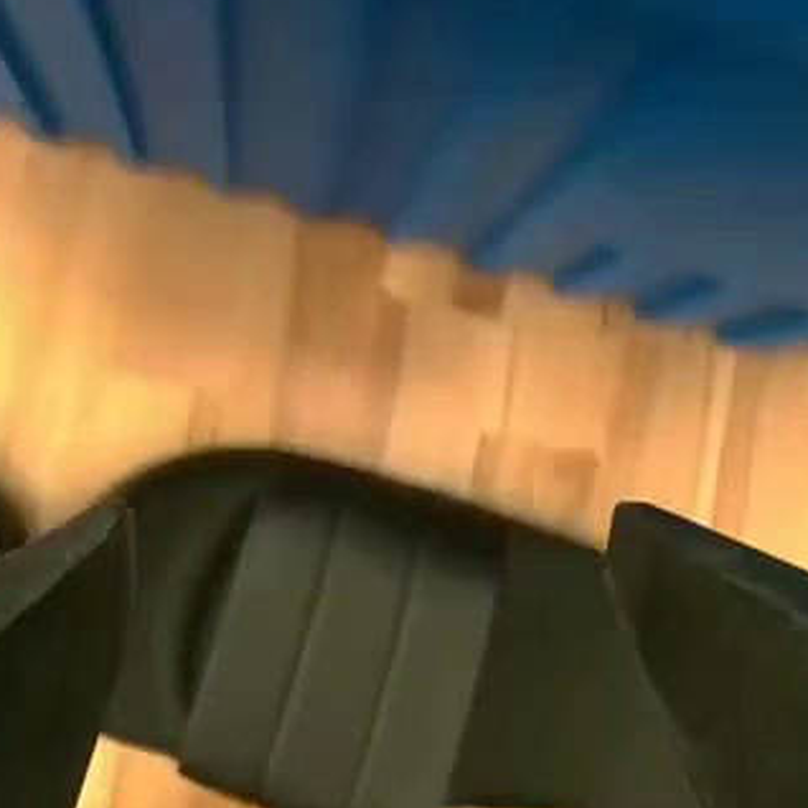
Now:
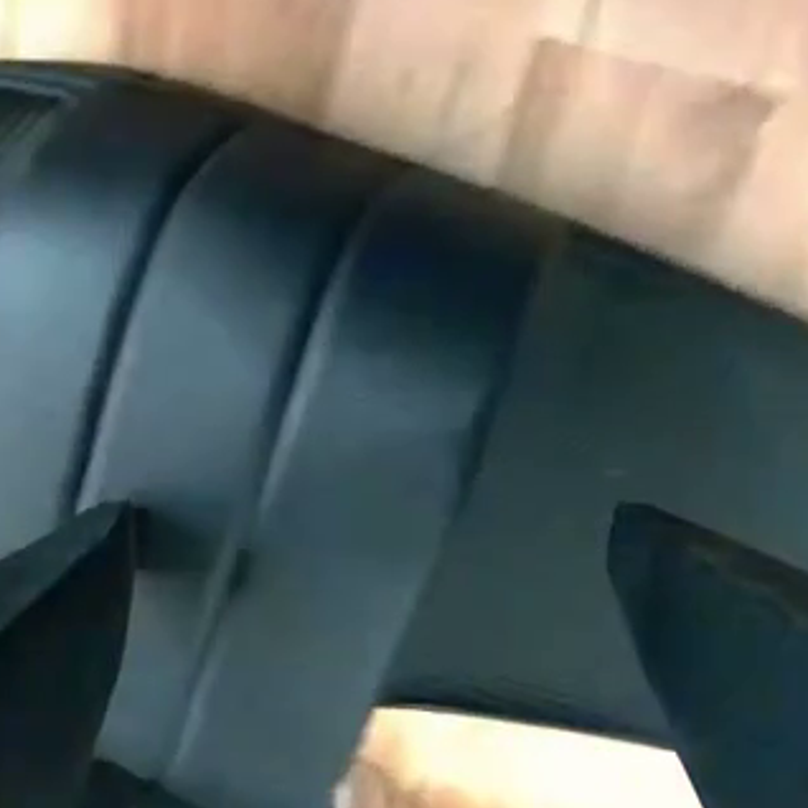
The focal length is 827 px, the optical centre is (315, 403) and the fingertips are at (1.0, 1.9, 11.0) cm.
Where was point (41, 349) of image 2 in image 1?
[276, 599]
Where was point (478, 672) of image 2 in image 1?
[513, 786]
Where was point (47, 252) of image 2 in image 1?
[282, 538]
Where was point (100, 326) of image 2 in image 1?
[307, 587]
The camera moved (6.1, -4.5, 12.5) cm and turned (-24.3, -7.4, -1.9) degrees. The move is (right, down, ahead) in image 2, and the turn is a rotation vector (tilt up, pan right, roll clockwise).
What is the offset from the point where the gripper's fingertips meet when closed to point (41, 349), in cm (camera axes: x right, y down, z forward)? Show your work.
Match in image 1: (276, 599)
Lens distortion: small
Without the rotation = (276, 599) rotated by (24.3, 7.4, 1.9) degrees = (384, 243)
Parallax in x = 384 - 41 = 343 px
Pixels from centre = 384 - 315 = 69 px
Depth = (focal length * move right - pixels from centre * move ahead) / parallax = (827 * 6.1 - 69 * 12.5) / 343 = (5044.7 - 862.5) / 343 = 4182.2 / 343 = 12.2 cm
Right of the camera = (x - centre x) * depth / focal length = (41 - 315) * 12.2 / 827 = -4.0 cm
Down from the camera = (y - centre y) * depth / focal length = (349 - 403) * 12.2 / 827 = -0.8 cm
Offset = (right, down, depth) - fingertips = (-4.0, -0.8, 12.2) - (1.0, 1.9, 11.0) = (-5.0, -2.7, 1.2) cm
Between the fingers? no
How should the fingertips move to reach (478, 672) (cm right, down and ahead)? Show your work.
Match in image 1: (513, 786)
Lens distortion: small
Without the rotation = (513, 786) rotated by (24.3, 7.4, 1.9) degrees = (600, 425)
Parallax in y = 425 - 672 = -247 px
Pixels from centre = 425 - 403 = 22 px
Depth = (focal length * move down - pixels from centre * move ahead) / parallax = (827 * (-4.5) - 22 * 12.5) / (-247) = (-3721.5 - 275) / (-247) = -3996.5 / (-247) = 16.2 cm
Right of the camera = (x - centre x) * depth / focal length = (478 - 315) * 16.2 / 827 = 3.2 cm
Down from the camera = (y - centre y) * depth / focal length = (672 - 403) * 16.2 / 827 = 5.3 cm
Offset = (right, down, depth) - fingertips = (3.2, 5.3, 16.2) - (1.0, 1.9, 11.0) = (2.2, 3.4, 5.2) cm
Between the fingers? no
